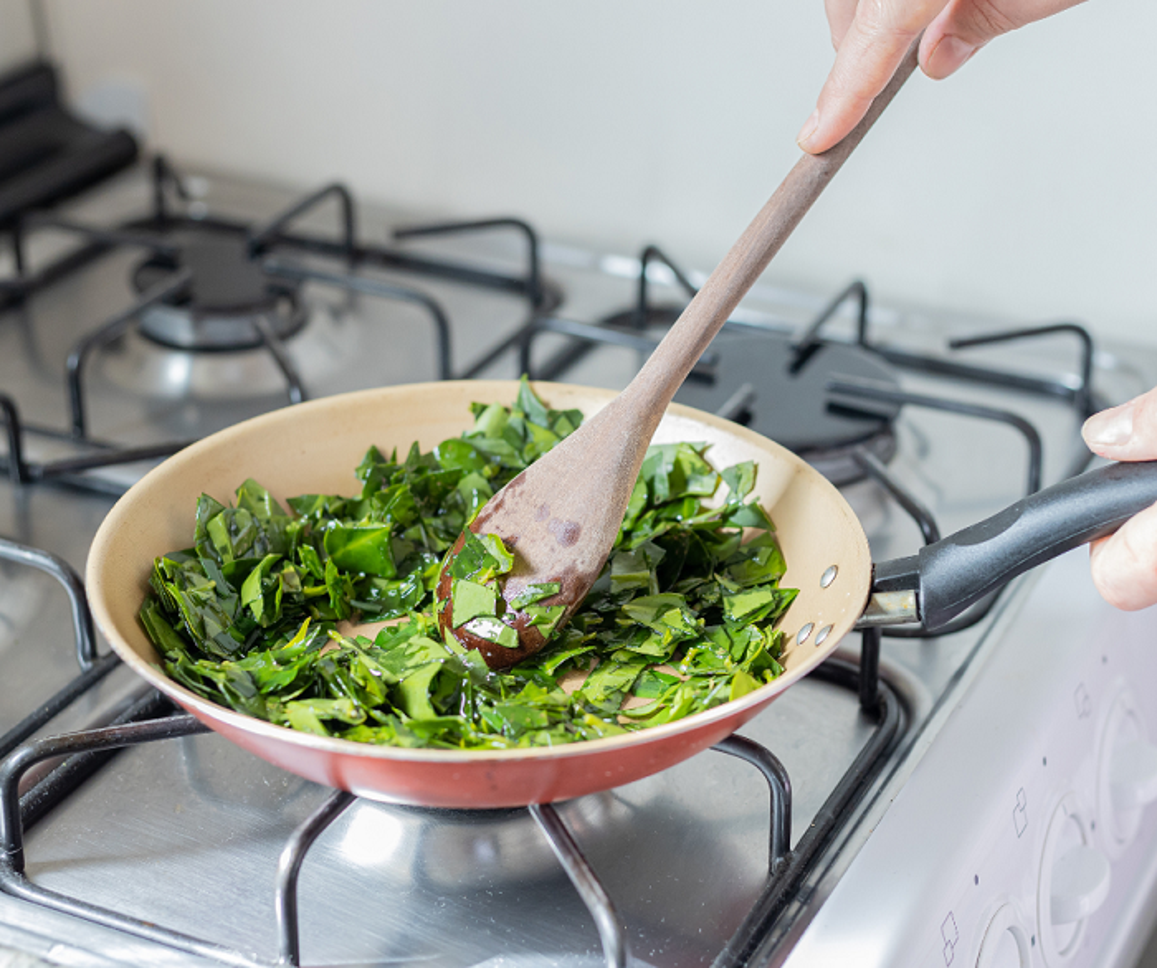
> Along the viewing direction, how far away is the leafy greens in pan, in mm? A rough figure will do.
Roughly 632mm.
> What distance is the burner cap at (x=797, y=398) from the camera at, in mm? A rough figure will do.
Roughly 774mm.
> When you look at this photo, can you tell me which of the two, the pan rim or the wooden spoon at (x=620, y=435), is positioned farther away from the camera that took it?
The wooden spoon.
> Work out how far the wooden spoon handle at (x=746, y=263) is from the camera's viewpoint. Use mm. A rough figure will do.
Roughly 597mm.
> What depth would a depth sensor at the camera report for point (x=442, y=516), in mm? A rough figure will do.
Roughly 660mm.
